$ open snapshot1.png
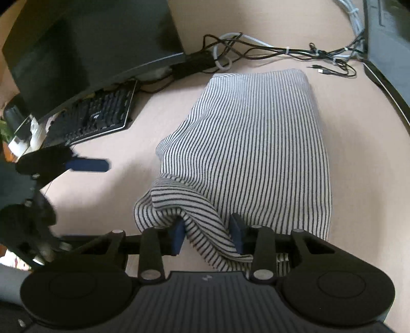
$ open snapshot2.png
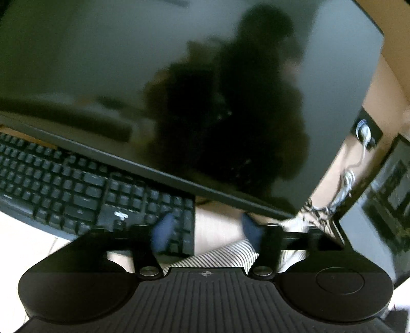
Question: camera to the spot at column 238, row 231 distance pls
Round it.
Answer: About 15 in.

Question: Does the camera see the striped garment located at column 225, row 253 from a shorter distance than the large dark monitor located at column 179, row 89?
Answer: No.

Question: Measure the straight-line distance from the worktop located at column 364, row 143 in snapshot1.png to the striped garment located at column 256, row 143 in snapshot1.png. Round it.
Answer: About 6 in.

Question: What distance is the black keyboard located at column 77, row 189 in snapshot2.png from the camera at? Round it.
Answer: About 9 in.

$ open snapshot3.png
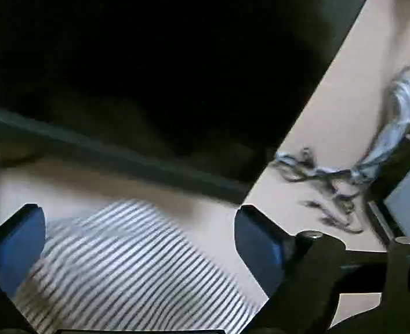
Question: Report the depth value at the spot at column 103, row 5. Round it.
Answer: About 8 in.

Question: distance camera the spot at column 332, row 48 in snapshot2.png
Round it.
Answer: About 7 in.

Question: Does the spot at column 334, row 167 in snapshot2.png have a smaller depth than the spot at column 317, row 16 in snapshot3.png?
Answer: No.

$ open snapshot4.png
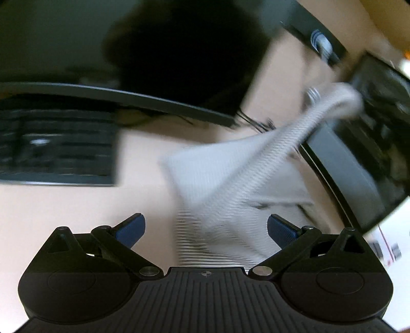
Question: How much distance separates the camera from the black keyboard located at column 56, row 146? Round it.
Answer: About 8 in.

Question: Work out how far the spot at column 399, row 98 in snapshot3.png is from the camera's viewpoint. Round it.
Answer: About 22 in.

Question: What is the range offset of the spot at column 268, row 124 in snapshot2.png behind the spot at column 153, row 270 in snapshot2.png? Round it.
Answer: About 7 in.

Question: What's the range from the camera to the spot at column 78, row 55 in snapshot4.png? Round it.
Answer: About 6 in.

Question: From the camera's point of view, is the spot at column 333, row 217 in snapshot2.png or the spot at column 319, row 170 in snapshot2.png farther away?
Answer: The spot at column 333, row 217 in snapshot2.png.

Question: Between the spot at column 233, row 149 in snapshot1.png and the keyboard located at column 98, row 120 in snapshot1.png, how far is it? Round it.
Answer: About 14 in.

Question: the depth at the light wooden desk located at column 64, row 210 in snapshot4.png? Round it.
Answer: About 7 in.

